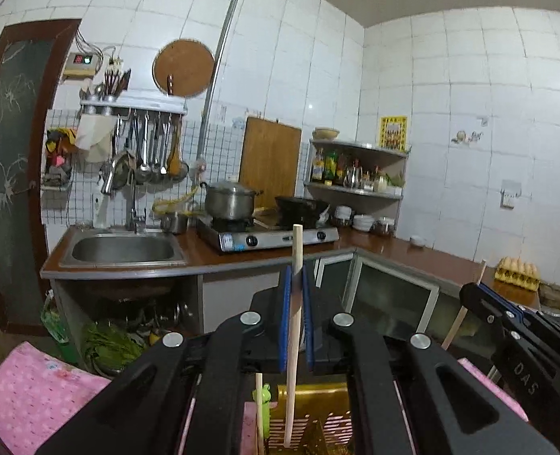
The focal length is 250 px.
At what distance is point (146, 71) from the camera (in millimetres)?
995

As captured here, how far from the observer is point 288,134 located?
160.1 centimetres

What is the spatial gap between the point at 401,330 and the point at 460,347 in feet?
1.193

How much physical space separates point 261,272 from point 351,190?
875mm

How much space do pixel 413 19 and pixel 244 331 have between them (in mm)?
2503

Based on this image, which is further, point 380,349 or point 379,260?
point 379,260

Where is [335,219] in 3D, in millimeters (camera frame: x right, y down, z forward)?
(427, -64, 1891)

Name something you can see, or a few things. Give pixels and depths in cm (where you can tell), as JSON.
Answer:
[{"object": "black wok", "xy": [302, 209], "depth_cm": 133.6}, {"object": "chopstick", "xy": [292, 348]}, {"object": "egg tray", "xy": [516, 276]}, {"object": "steel sink", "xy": [122, 250], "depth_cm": 87.2}, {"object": "wooden cutting board", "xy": [270, 161], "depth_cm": 157.2}, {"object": "pink floral tablecloth", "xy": [34, 396]}]

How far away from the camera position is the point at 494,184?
111.8 centimetres

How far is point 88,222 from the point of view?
101.6 centimetres

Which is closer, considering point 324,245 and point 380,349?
point 380,349

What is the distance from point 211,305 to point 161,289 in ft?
0.714

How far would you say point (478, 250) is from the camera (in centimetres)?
123.7

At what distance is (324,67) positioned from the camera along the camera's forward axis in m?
1.646

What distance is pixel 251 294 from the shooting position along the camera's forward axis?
43.58 inches

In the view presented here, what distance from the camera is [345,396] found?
22.8cm

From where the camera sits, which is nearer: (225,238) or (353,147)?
(225,238)

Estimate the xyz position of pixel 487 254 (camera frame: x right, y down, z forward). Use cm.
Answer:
(132.3, 20.1, 117.9)
